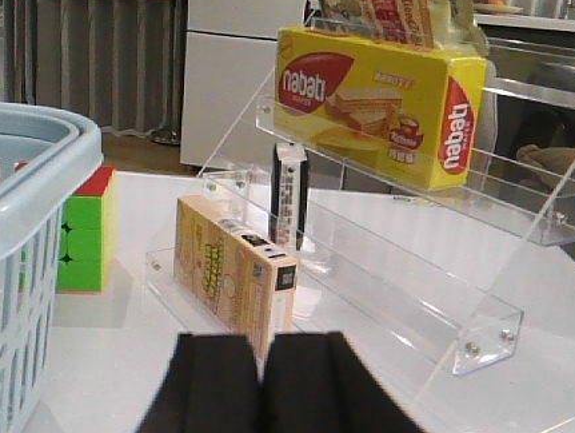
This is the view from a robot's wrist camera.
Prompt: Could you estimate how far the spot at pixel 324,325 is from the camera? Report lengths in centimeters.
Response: around 56 cm

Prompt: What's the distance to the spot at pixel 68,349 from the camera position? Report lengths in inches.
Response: around 19 in

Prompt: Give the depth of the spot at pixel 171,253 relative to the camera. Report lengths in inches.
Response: around 24 in

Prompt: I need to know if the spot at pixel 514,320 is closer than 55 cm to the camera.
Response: yep

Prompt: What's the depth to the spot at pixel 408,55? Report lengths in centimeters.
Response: around 45 cm

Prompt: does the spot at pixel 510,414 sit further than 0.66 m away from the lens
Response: nope

